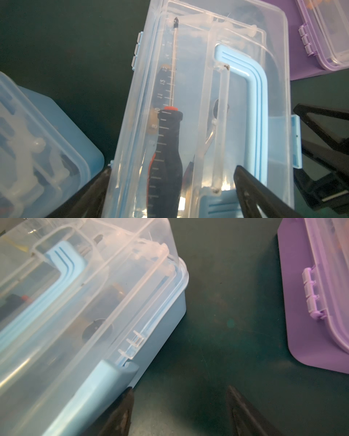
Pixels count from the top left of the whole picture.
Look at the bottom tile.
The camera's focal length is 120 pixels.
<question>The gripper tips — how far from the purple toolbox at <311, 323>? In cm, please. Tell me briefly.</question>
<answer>From the fingertips, the distance to the purple toolbox at <311, 323> comes to 14.9 centimetres.</answer>
